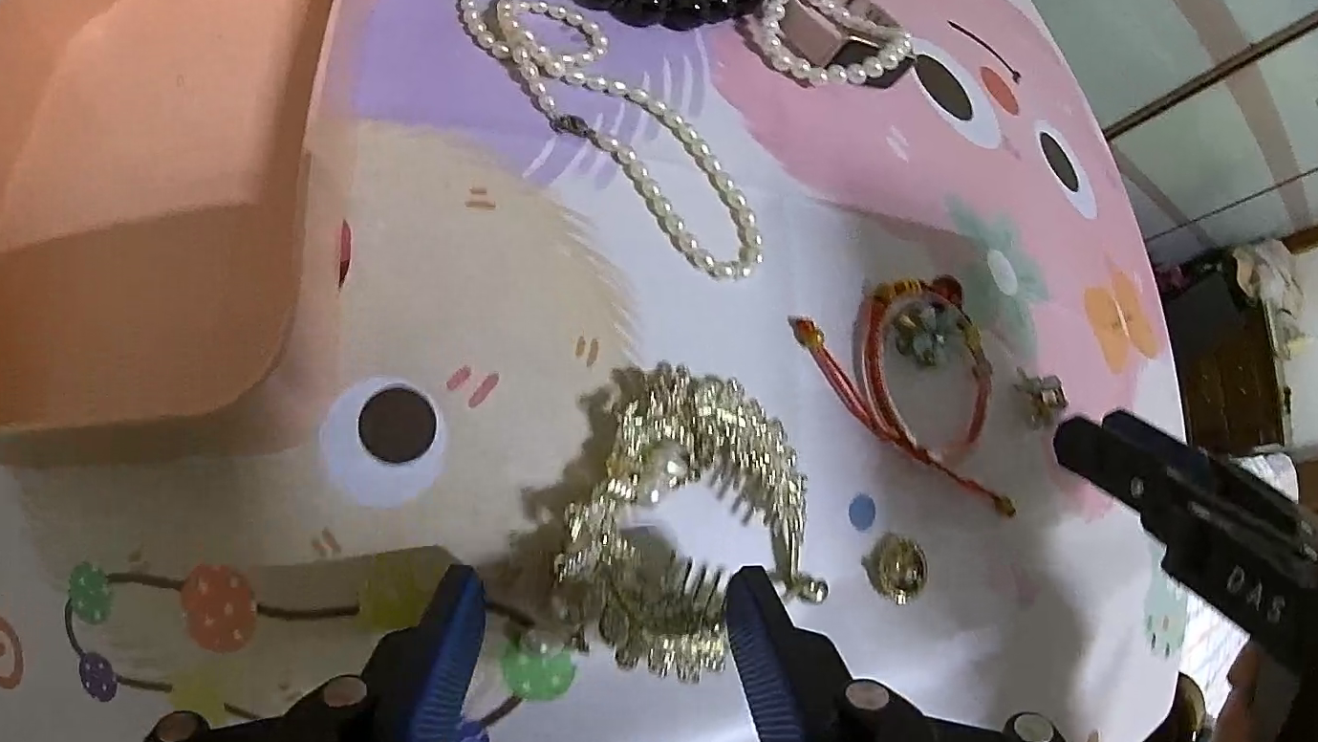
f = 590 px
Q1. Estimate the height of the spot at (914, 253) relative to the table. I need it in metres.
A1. 0.000

